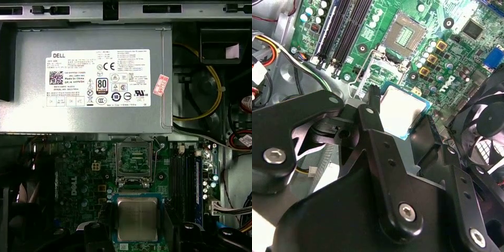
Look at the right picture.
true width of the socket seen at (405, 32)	3.9 centimetres
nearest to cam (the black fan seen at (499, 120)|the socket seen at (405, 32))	the black fan
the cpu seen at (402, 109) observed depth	15.0 centimetres
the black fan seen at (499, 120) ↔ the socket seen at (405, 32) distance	14.3 centimetres
